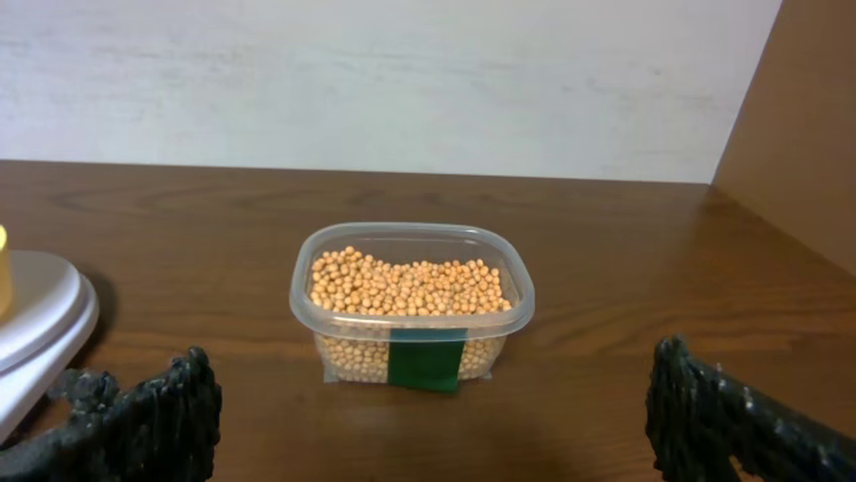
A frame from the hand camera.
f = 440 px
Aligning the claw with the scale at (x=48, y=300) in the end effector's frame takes 25 cm left and 9 cm down.
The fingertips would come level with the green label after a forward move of 15 cm.
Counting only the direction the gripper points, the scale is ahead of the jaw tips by 17 cm.
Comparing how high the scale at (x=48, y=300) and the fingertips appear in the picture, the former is higher.
